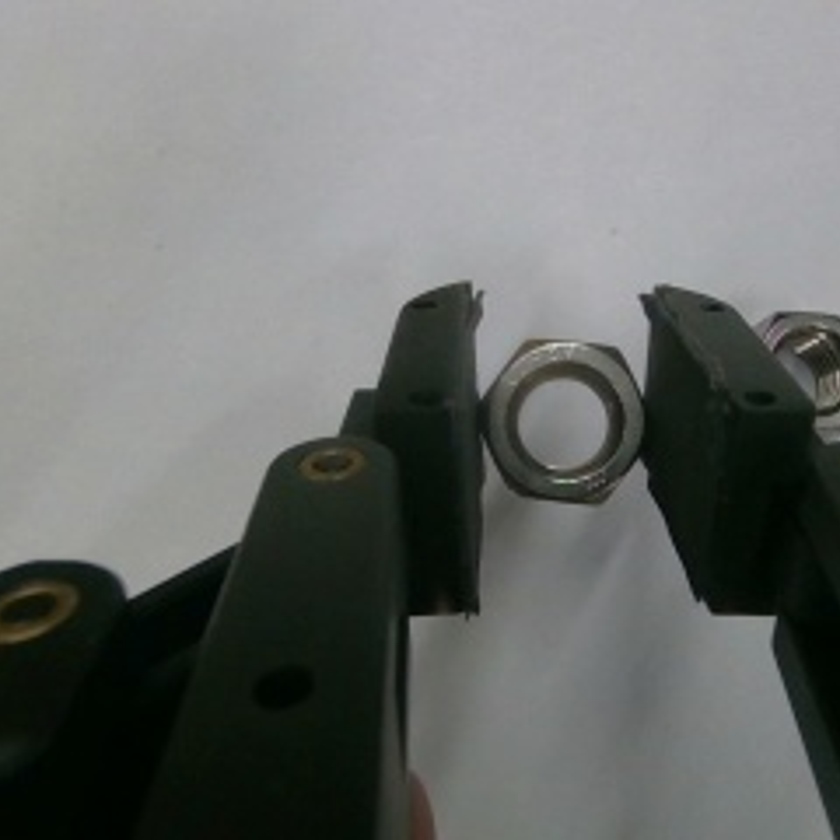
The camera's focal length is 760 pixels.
The steel hex nut is approximately 0.019 m in width.
